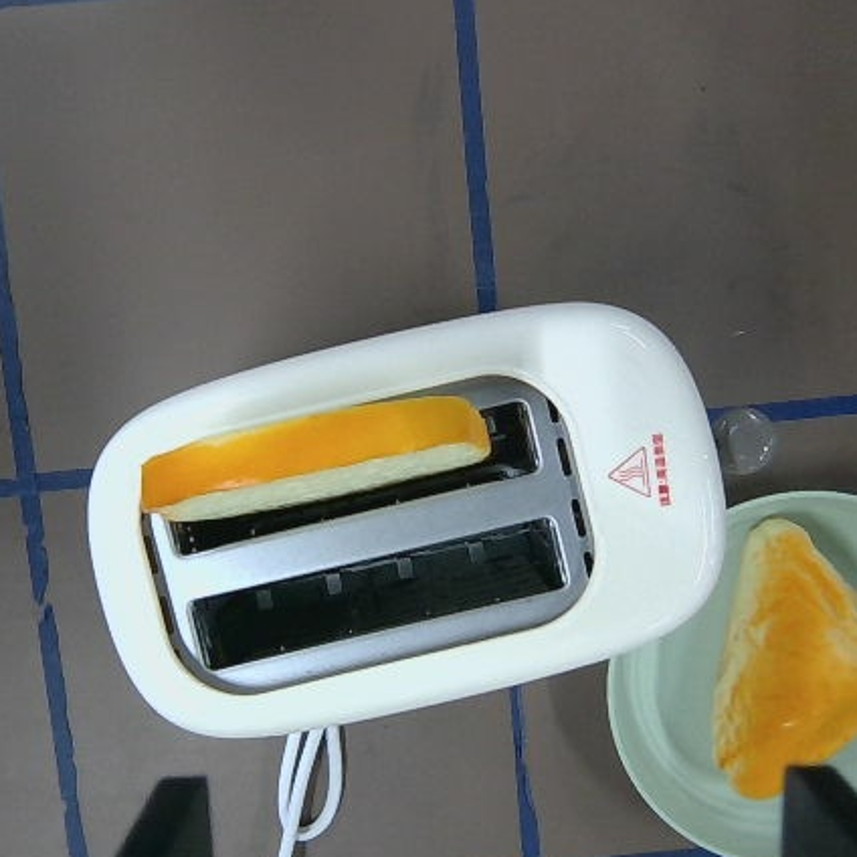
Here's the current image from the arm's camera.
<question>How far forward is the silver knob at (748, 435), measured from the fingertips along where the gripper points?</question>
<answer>0.19 meters.</answer>
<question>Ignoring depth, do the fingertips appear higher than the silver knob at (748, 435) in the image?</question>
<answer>No.</answer>
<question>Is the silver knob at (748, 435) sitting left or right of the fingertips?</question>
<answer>Right.</answer>
